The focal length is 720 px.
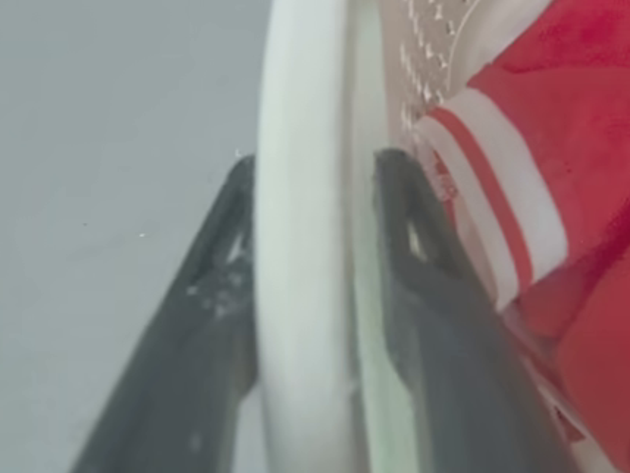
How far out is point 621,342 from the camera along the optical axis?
15.6cm

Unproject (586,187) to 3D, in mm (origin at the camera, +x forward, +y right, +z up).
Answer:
(144, 55, 10)

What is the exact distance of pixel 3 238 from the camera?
0.287 metres

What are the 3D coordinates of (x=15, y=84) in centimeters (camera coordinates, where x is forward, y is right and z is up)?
(28.1, -11.8, 6.0)

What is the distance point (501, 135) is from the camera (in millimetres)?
148

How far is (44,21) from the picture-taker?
0.907ft

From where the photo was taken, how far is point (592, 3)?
0.155 metres

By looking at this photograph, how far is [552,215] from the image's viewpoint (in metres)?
0.145

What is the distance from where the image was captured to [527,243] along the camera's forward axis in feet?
0.478

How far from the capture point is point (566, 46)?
15.5 cm

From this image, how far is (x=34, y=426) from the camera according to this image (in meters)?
0.291

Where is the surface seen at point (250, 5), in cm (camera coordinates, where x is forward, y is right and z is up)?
(26.0, -2.5, 8.6)
